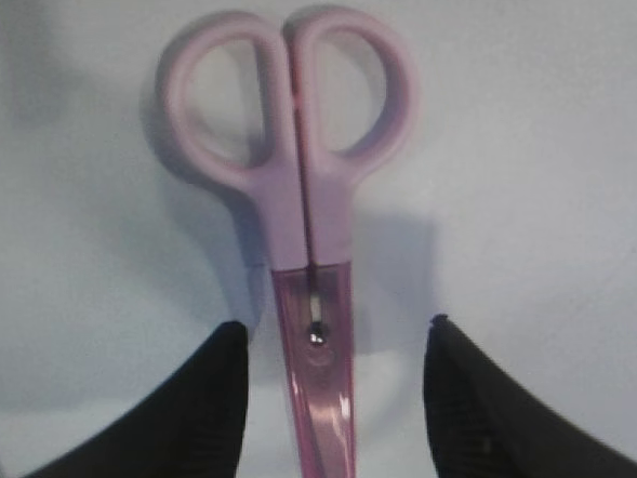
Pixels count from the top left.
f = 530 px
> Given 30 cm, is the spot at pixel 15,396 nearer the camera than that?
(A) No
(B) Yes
(B) Yes
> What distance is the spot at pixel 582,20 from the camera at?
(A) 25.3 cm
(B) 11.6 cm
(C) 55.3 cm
(B) 11.6 cm
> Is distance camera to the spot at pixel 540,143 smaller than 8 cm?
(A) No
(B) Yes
(A) No
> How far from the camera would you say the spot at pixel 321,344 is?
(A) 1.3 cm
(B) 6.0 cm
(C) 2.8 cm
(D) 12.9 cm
(D) 12.9 cm
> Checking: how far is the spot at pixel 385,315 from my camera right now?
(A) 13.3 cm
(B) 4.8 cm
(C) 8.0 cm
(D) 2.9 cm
(A) 13.3 cm
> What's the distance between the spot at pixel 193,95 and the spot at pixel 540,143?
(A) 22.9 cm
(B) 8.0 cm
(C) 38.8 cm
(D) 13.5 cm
(B) 8.0 cm
